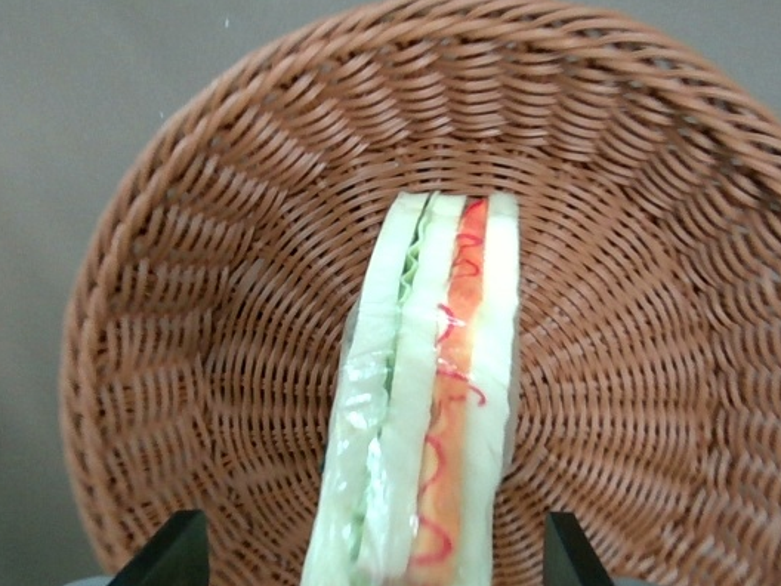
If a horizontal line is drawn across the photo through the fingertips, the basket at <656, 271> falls above it.
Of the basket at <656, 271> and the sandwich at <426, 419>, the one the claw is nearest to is the sandwich.
